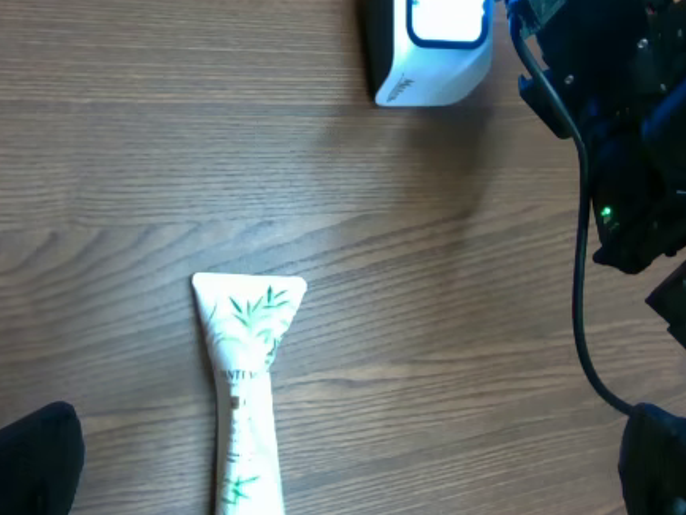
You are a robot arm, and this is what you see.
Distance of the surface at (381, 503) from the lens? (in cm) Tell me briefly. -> Roughly 39.6 cm.
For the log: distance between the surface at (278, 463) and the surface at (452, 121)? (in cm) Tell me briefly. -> It's about 31.6 cm.
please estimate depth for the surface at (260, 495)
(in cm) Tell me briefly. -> It's roughly 33.4 cm from the lens.
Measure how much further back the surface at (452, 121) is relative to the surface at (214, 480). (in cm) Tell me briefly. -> My estimate is 10.2 cm.
